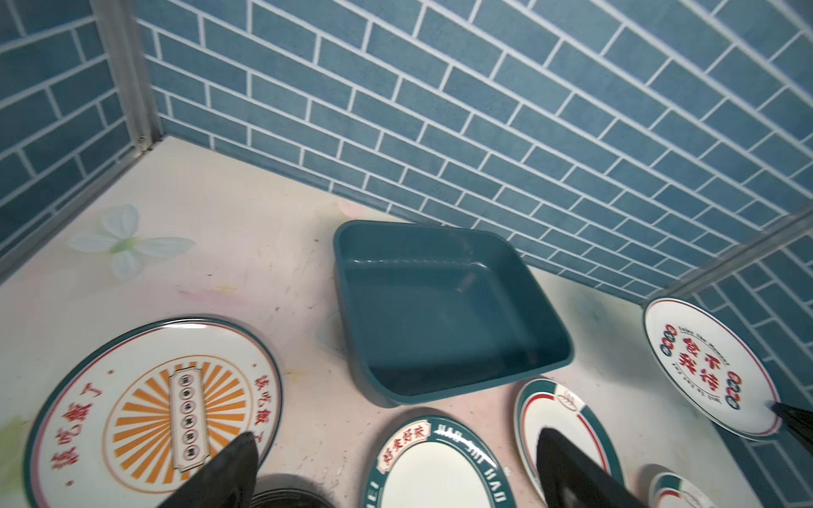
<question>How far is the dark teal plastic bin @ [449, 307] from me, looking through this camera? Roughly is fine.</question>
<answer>The depth is 478 mm.</answer>
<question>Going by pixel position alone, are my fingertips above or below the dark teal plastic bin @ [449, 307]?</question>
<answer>The fingertips appear below the dark teal plastic bin @ [449, 307] in the picture.</answer>
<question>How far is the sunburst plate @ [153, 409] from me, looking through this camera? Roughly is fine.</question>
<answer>The depth is 267 mm.</answer>
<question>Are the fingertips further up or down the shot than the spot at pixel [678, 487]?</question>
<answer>In the shot, the fingertips appear further up.</answer>
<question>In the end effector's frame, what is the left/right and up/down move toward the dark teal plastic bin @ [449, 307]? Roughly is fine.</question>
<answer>Move 96 mm right and 170 mm down.</answer>
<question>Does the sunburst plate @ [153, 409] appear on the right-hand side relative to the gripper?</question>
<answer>no</answer>
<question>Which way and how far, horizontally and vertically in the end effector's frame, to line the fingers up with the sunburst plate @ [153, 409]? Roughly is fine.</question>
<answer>Shift 225 mm left and 135 mm down.</answer>
